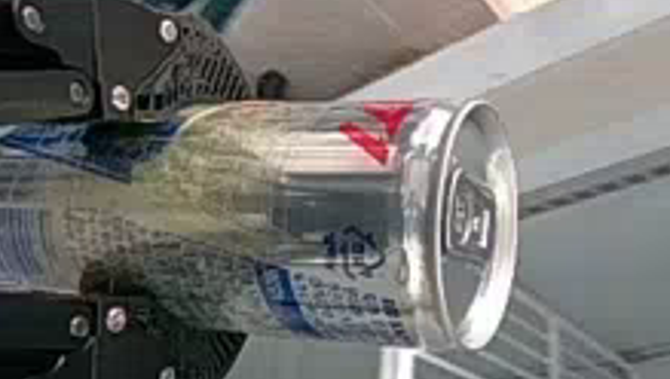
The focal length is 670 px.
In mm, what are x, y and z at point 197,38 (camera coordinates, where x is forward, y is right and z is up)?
(169, -32, 36)

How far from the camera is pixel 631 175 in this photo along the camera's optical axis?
31.3 centimetres

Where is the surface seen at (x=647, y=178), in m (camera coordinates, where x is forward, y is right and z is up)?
(0.312, 0.156, 0.006)

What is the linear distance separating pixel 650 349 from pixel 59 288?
0.50 metres

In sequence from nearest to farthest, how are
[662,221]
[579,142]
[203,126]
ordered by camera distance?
[203,126] < [579,142] < [662,221]

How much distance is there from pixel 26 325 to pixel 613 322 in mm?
450

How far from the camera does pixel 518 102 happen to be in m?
0.28

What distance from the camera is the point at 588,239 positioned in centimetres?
37.2

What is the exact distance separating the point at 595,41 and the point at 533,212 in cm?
12.5

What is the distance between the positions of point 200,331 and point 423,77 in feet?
0.64

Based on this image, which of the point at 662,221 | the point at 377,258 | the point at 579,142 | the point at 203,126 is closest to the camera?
the point at 377,258

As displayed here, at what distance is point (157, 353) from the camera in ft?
0.50

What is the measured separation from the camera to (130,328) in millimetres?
145

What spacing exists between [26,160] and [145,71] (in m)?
0.04

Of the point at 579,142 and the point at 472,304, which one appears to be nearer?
the point at 472,304

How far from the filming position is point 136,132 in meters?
0.16

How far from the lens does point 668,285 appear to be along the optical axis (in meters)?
0.42

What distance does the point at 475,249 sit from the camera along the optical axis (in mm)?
144

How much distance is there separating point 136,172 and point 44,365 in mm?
43

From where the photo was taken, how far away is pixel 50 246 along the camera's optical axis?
0.535 ft

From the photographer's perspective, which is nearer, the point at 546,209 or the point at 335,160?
the point at 335,160

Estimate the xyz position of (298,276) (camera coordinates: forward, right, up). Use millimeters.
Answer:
(136, -7, -17)

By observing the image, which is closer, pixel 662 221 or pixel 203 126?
pixel 203 126
